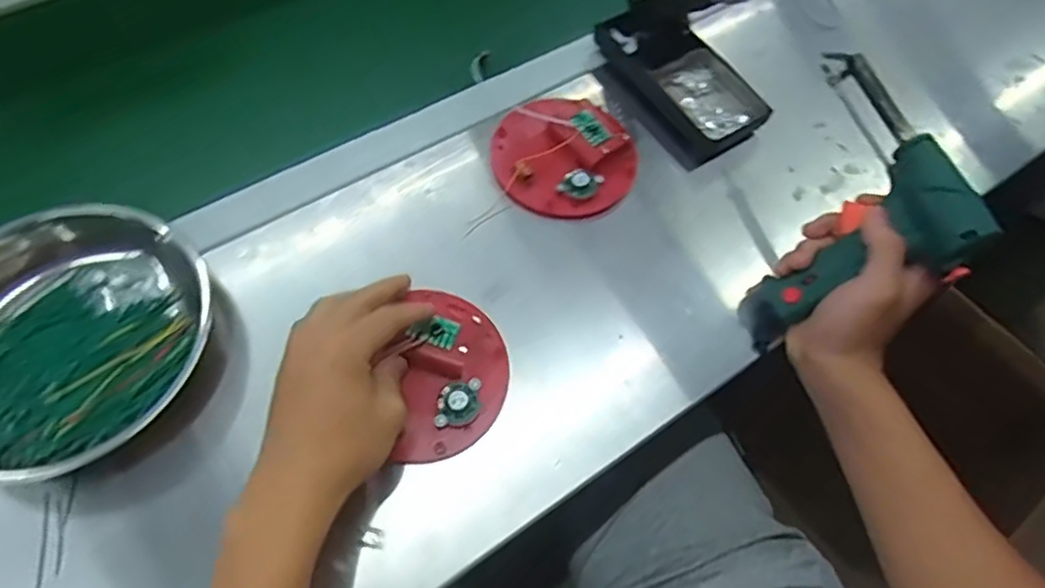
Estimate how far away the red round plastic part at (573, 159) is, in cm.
52.7
